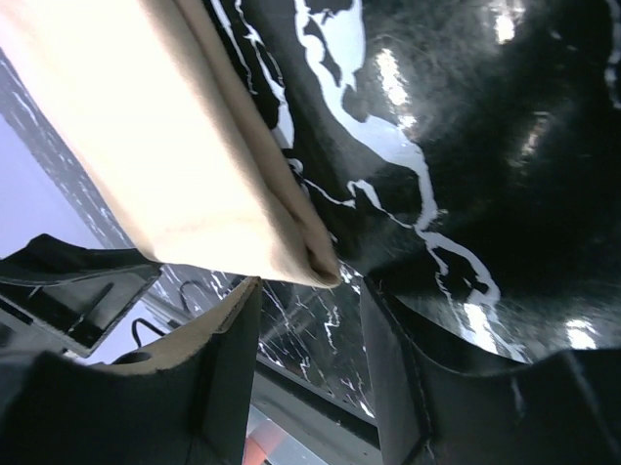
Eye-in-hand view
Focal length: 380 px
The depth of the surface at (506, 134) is 7.9 centimetres.
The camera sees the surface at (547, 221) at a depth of 8.3 centimetres.
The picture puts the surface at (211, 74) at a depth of 12.7 centimetres.
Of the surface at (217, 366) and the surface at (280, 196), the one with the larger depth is the surface at (280, 196).
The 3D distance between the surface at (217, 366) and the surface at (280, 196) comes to 7.3 centimetres.
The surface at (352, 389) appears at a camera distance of 23.0 centimetres.
